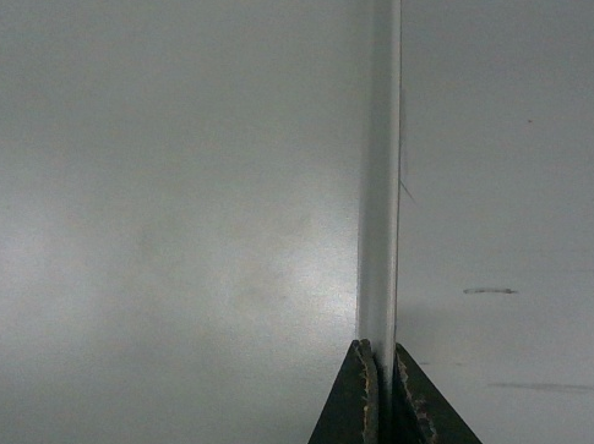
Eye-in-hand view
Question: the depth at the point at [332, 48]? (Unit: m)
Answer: 0.131

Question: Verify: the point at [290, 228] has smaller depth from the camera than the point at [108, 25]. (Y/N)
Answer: Y

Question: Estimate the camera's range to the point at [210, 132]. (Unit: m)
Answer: 0.130

